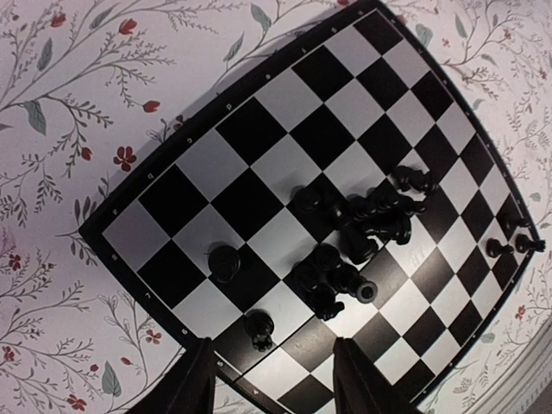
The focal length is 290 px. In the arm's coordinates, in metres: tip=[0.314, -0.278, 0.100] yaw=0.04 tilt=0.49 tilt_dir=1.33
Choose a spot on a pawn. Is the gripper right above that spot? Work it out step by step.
Pawn: pixel (495, 249)
Spot straight below the gripper: (255, 291)
Offset right in the image ≈ 0.191 m
Offset up in the image ≈ 0.015 m
Image right, in the arm's axes = (cos(yaw), sin(yaw)) = (cos(0.04), sin(0.04)) = (0.999, 0.040)
Image up, in the arm's axes = (-sin(yaw), cos(yaw)) = (-0.040, 0.999)
Move = offset right × image right + offset up × image up = 0.191 × (0.999, 0.040) + 0.015 × (-0.040, 0.999) = (0.190, 0.023) m
New position = tip + move = (0.314, -0.278) + (0.190, 0.023) = (0.504, -0.255) m
Length of the move = √(0.190² + 0.023²) = 0.191 m
Lined up (within 0.02 m)? 0.191 ≥ 0.02, so no
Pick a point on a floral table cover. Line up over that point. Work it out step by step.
Floral table cover: pixel (102, 77)
Spot straight below the gripper: (255, 291)
Offset right in the image ≈ -0.112 m
Offset up in the image ≈ 0.146 m
Image right, in the arm's axes = (cos(yaw), sin(yaw)) = (cos(0.04), sin(0.04)) = (0.999, 0.040)
Image up, in the arm's axes = (-sin(yaw), cos(yaw)) = (-0.040, 0.999)
Move = offset right × image right + offset up × image up = -0.112 × (0.999, 0.040) + 0.146 × (-0.040, 0.999) = (-0.118, 0.141) m
New position = tip + move = (0.314, -0.278) + (-0.118, 0.141) = (0.196, -0.137) m
Length of the move = √((-0.118)² + 0.141²) = 0.184 m
Lined up already (within 0.02 m)? 0.184 ≥ 0.02, so no
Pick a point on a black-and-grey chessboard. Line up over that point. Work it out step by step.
Black-and-grey chessboard: pixel (351, 103)
Spot straight below the gripper: (255, 291)
Offset right in the image ≈ 0.063 m
Offset up in the image ≈ 0.119 m
Image right, in the arm's axes = (cos(yaw), sin(yaw)) = (cos(0.04), sin(0.04)) = (0.999, 0.040)
Image up, in the arm's axes = (-sin(yaw), cos(yaw)) = (-0.040, 0.999)
Move = offset right × image right + offset up × image up = 0.063 × (0.999, 0.040) + 0.119 × (-0.040, 0.999) = (0.058, 0.121) m
New position = tip + move = (0.314, -0.278) + (0.058, 0.121) = (0.372, -0.157) m
Length of the move = √(0.058² + 0.121²) = 0.134 m
Lined up already (within 0.02 m)? 0.134 ≥ 0.02, so no
